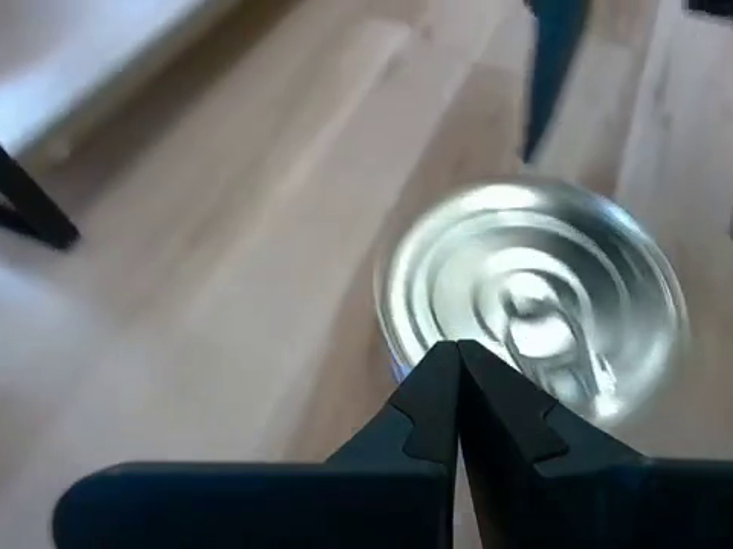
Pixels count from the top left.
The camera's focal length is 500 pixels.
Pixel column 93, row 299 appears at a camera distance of 7.6 in.
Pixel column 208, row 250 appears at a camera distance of 8.0 in.
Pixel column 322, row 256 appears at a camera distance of 7.8 in.
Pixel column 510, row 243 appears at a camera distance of 5.8 in.
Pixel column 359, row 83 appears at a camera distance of 10.2 in.
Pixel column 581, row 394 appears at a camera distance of 4.8 in.
